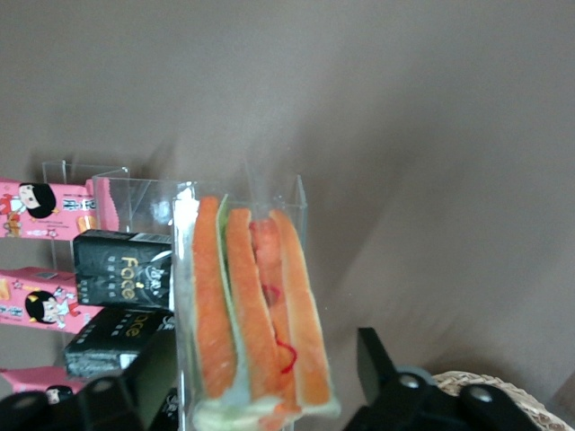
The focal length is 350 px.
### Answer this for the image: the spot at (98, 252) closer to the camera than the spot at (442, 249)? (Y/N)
Y

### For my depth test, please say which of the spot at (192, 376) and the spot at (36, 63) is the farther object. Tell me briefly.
I think the spot at (36, 63).

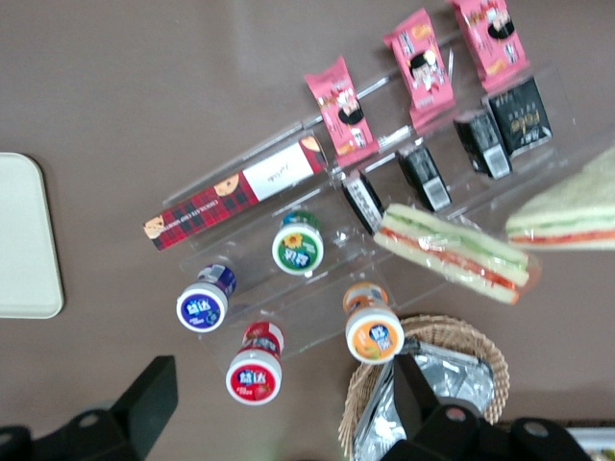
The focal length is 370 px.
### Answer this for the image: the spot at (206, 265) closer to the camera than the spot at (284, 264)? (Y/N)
N

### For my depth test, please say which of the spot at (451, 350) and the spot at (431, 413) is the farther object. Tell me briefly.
I think the spot at (451, 350).

